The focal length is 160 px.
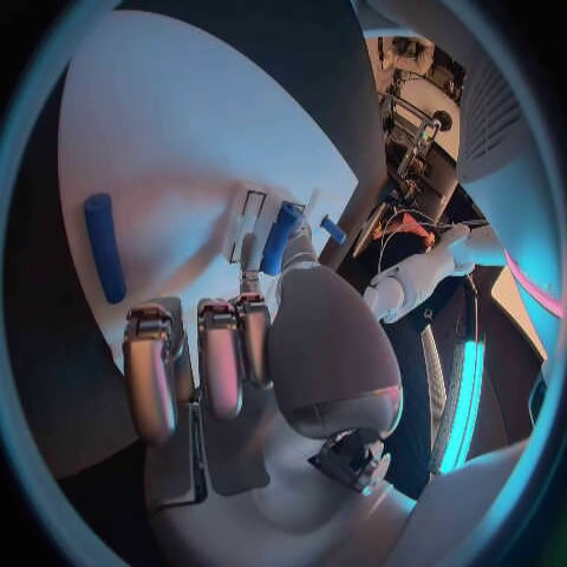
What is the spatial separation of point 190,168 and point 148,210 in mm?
32

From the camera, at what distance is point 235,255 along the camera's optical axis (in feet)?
0.442

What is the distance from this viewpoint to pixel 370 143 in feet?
0.730

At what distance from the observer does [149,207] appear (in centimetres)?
6.8

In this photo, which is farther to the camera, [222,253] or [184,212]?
[222,253]

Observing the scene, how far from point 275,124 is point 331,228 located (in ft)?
0.533

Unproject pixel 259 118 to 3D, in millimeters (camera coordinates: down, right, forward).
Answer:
(-90, -14, 85)

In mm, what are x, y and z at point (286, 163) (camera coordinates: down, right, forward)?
(-87, 6, 128)

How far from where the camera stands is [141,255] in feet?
0.257

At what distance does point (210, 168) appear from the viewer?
8.5 centimetres

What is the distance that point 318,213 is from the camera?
0.744 ft

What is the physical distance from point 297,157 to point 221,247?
0.098 m

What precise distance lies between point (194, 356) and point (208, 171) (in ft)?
0.639

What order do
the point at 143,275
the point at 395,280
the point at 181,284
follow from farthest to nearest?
the point at 395,280 → the point at 181,284 → the point at 143,275

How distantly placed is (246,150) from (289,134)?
4.3 centimetres

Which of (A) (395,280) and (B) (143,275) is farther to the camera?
(A) (395,280)

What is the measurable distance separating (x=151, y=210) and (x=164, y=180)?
0.054 ft

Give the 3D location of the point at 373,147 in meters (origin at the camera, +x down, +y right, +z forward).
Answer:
(-0.222, 0.192, 0.243)

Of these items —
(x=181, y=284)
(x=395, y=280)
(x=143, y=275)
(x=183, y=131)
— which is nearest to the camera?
(x=183, y=131)

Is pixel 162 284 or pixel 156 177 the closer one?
pixel 156 177

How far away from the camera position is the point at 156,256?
8.8 cm

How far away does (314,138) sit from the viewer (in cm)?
13.2

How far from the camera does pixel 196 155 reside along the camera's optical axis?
0.241ft
